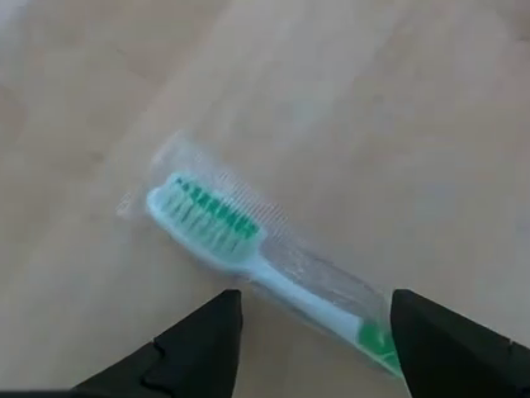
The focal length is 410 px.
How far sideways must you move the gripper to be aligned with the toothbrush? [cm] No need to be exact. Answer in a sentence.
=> The lateral offset of the toothbrush from the gripper fingertips is 3 cm left.
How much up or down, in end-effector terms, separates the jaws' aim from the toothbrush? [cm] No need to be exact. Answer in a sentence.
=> Aligning the fingers with the toothbrush, as seen in the wrist camera, takes a vertical move of 2 cm up.
